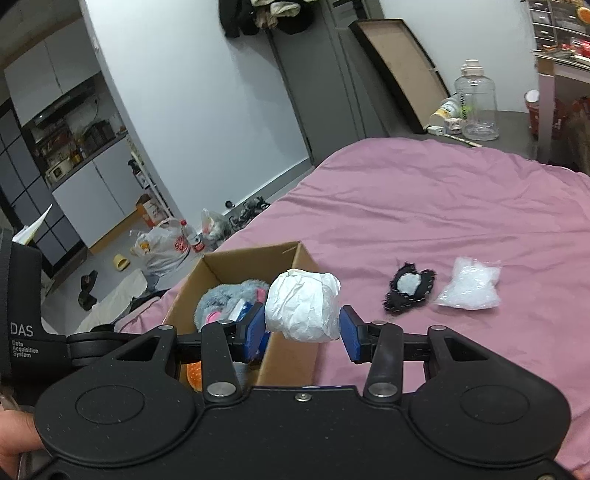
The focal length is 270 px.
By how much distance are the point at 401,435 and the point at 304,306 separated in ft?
0.308

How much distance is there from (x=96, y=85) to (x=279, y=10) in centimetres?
218.8

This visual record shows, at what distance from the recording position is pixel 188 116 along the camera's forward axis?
1.200 m

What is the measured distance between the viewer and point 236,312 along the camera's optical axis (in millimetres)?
281

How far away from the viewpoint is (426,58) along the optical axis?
2.676 ft

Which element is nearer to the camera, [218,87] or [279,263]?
[279,263]

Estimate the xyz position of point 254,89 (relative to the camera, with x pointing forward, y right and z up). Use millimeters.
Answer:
(1380, -280, 883)

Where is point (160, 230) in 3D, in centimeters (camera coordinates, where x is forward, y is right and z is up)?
(134.0, -76.6, 7.2)

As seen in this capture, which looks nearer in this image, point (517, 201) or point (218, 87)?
point (517, 201)

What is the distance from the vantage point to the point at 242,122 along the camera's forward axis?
1.406 meters

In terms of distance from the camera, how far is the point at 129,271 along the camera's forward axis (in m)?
1.525

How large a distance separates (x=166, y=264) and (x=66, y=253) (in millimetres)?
1944

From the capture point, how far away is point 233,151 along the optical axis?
1432 millimetres

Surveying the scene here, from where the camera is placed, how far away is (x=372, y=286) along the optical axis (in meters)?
0.340

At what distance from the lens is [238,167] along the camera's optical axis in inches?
58.29

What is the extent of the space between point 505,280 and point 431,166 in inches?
12.28

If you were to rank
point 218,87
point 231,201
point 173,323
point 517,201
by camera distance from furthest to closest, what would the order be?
point 231,201 → point 218,87 → point 517,201 → point 173,323

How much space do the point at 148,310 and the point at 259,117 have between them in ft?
4.362

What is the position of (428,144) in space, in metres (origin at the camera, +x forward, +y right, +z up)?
(0.563, 0.288, 0.230)

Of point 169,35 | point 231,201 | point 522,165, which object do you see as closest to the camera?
point 522,165

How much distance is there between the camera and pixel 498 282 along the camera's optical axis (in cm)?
26.3

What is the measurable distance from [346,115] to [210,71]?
2.512ft

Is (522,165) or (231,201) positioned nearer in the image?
(522,165)
